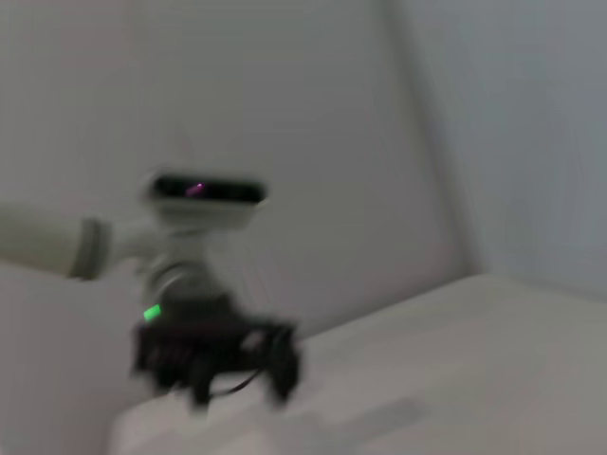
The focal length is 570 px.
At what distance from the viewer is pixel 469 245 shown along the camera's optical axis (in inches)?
37.04

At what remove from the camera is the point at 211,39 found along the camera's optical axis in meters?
0.797

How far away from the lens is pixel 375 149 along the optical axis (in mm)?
883

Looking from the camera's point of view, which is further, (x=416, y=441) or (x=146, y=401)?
(x=146, y=401)

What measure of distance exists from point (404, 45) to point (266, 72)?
8.62 inches

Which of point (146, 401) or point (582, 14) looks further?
point (146, 401)

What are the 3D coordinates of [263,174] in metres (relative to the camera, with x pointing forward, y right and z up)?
(0.841, -0.069, 0.080)

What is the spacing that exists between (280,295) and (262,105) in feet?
0.927

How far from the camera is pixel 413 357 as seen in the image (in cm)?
68.0

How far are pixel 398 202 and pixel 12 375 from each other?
0.605m

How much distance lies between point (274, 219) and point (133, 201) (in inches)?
7.92

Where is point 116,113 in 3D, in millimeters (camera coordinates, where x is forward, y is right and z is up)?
(777, -260, 156)

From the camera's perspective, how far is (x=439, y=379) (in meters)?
0.608

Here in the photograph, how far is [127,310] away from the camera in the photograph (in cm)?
81.2

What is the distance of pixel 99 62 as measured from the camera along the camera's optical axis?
0.763 m

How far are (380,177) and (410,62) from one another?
181 mm

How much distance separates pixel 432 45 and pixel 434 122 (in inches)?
4.62

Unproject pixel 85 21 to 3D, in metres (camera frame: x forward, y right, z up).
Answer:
(0.751, -0.290, 0.269)

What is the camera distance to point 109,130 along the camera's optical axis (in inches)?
30.63

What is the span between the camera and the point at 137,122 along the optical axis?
0.786 metres
